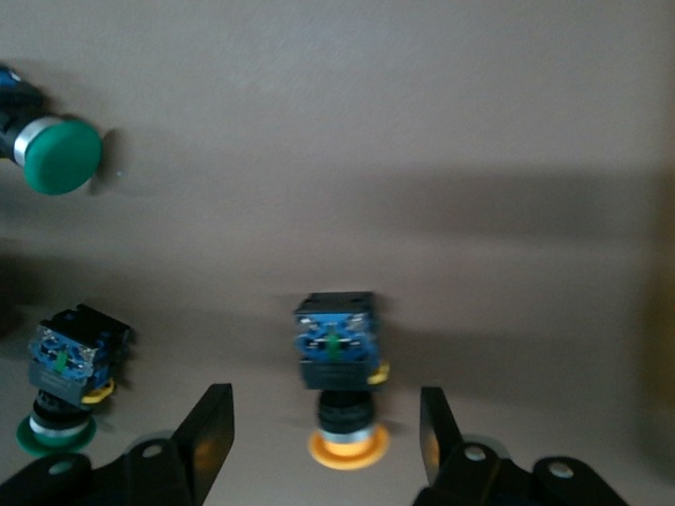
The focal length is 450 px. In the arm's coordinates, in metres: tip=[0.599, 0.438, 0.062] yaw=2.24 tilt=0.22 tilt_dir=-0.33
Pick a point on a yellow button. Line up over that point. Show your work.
Yellow button: pixel (337, 365)
Going straight down, the gripper lands at: (346, 363)
Offset right in the picture ≈ -0.004 m
Offset up in the picture ≈ 0.000 m
Picture right, in the arm's axes = (cos(yaw), sin(yaw)) = (cos(2.24), sin(2.24)) = (-0.620, 0.784)
Picture up, in the arm's axes = (-sin(yaw), cos(yaw)) = (-0.784, -0.620)
Move = offset right × picture right + offset up × picture up = -0.004 × (-0.620, 0.784) + 0.000 × (-0.784, -0.620) = (0.002, -0.003) m
Target = tip + move = (0.599, 0.438) + (0.002, -0.003) = (0.601, 0.435) m
Length of the move = √(0.002² + (-0.003)²) = 0.004 m
Lined up already (within 0.02 m)? 0.004 < 0.02, so yes
